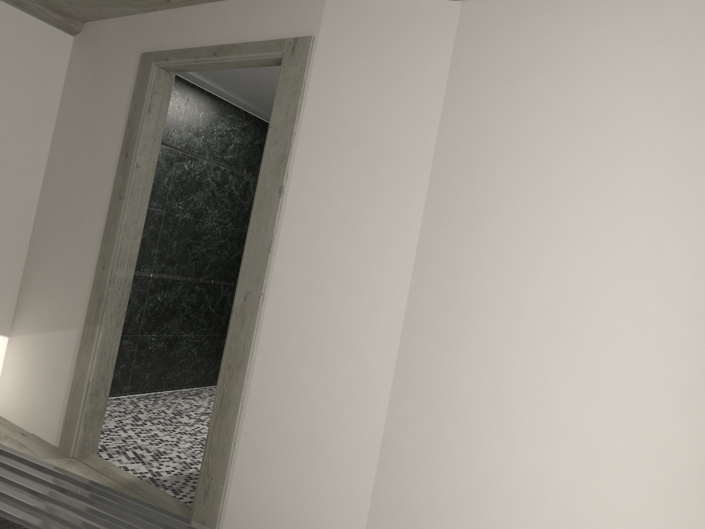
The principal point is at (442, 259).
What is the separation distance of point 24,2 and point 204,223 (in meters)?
2.30

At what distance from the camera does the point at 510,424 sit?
7.72 feet

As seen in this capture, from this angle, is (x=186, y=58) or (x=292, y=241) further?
(x=186, y=58)

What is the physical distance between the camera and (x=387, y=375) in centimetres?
267

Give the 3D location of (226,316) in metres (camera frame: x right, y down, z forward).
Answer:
(-2.23, 0.58, 6.19)

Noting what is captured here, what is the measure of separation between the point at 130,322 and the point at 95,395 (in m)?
1.59

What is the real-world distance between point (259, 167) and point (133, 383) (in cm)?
244

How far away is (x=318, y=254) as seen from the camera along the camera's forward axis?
2875 millimetres

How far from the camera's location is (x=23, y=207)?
13.6 ft

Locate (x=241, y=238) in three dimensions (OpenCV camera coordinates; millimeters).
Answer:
(-2083, -221, 6223)

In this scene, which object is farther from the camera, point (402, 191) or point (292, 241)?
point (292, 241)

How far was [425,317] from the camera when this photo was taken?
2620mm

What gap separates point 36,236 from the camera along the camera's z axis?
4192 mm

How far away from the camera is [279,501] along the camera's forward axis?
2.80 metres

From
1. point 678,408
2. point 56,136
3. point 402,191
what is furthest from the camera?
point 56,136

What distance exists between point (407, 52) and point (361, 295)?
116 cm

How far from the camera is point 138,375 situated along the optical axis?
17.3 ft

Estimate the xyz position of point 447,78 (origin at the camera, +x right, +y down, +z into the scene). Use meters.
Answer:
(0.02, -0.83, 2.74)

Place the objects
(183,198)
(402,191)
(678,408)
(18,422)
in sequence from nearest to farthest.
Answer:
1. (678,408)
2. (402,191)
3. (18,422)
4. (183,198)

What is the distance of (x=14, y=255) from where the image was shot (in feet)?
13.6

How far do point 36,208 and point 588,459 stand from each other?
4.12 m

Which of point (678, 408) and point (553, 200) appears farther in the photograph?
point (553, 200)

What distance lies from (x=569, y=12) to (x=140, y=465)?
348 cm
